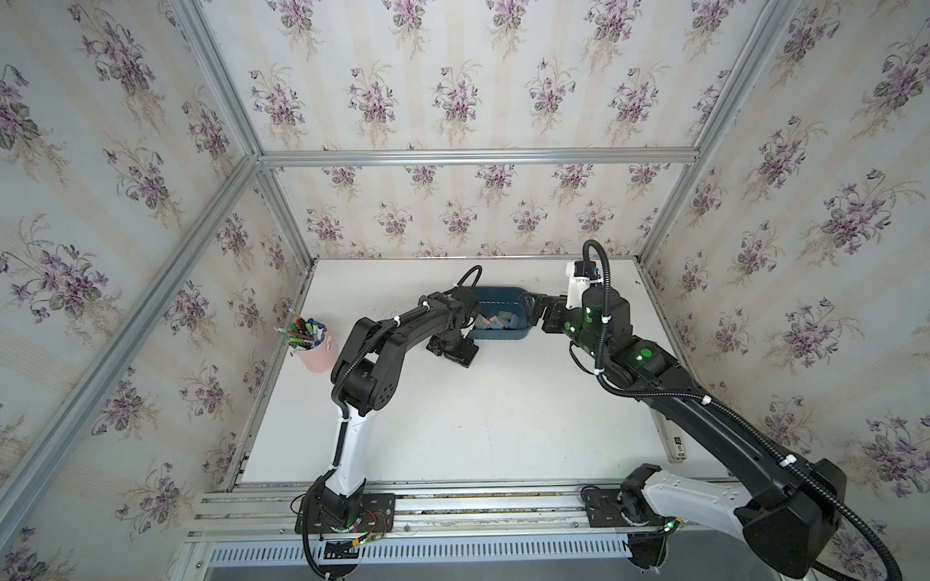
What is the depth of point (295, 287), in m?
1.18
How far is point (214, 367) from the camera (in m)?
0.81
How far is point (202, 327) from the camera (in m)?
0.78
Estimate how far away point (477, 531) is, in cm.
72.5
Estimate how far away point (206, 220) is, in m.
0.75
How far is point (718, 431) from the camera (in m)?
0.45
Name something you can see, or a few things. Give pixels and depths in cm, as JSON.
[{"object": "coloured pens in cup", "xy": [303, 334], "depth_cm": 90.2}, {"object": "aluminium mounting rail", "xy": [257, 511], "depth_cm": 75.1}, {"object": "white slotted cable duct", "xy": [222, 554], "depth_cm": 69.5}]
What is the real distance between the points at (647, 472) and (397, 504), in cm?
50.9
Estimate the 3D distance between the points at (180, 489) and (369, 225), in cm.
79.9
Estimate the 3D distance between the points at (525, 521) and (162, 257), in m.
0.89
